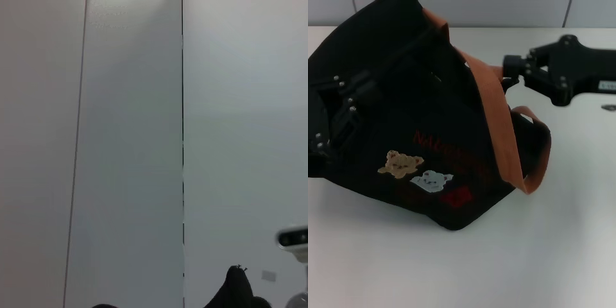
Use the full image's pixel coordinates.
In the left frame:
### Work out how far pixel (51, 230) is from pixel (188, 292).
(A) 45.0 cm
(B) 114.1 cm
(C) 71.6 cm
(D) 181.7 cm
A

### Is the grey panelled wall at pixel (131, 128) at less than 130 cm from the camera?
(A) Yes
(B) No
A

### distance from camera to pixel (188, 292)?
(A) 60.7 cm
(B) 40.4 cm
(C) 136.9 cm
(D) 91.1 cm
D

